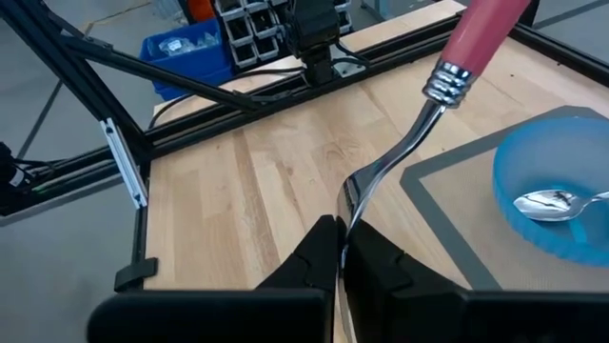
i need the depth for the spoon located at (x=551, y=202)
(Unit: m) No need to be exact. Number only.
0.34
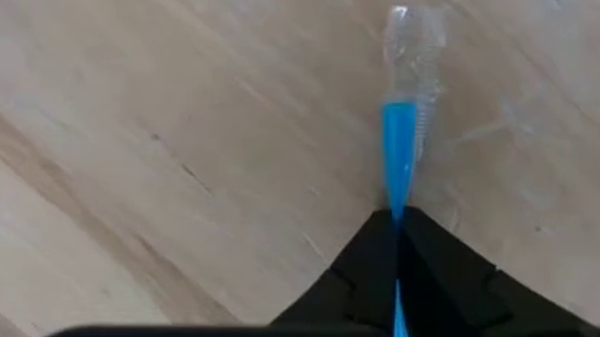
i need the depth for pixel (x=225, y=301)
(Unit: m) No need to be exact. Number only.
0.11
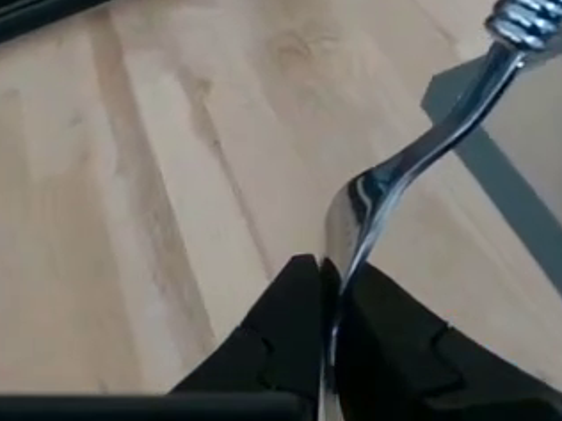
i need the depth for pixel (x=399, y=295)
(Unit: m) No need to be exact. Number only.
0.09
